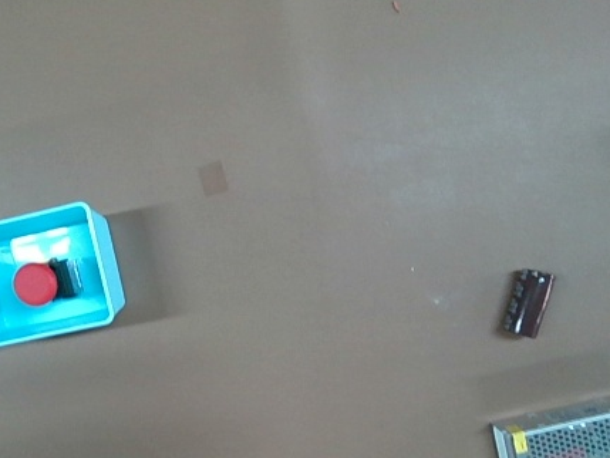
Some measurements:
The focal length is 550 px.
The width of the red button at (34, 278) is 0.038 meters.
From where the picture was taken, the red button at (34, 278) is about 0.475 meters away.
